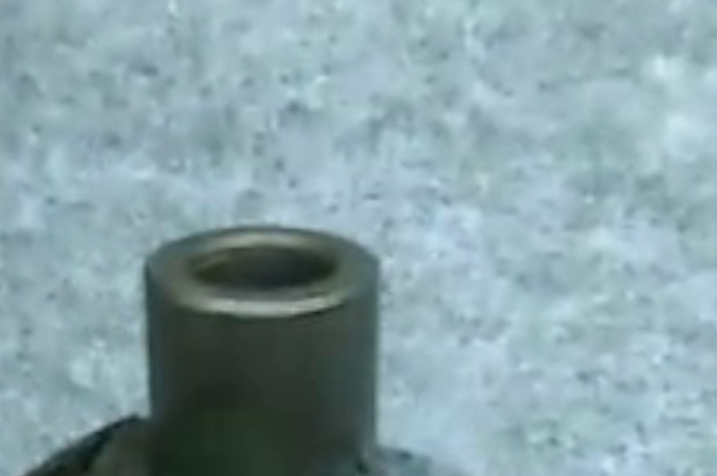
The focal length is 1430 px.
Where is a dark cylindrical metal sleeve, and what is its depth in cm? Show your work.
Location: (264, 315)
Edges: (150, 466), (356, 466)
Apparent size = 356 - 150 = 206 px
Actual size ≈ 1.6 cm
Distance from the camera = focal length × actual size / apparent size = 1430 × 1.6 / 206 = 11.1 cm
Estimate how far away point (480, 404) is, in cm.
15.6
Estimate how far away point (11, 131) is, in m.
0.157
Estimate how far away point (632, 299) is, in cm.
15.7
